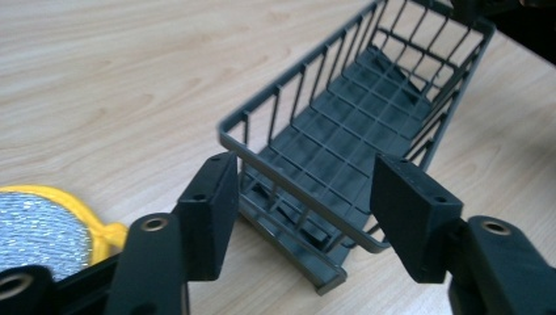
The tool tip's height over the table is 113 mm.
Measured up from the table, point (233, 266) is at 0 mm.
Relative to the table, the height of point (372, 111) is 24 mm.
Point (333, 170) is 26 mm above the table.
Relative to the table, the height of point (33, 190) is 26 mm.
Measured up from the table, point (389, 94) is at 25 mm.
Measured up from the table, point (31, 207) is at 31 mm.
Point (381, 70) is 31 mm above the table.
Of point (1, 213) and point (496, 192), point (496, 192) is lower.
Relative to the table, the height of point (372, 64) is 33 mm.
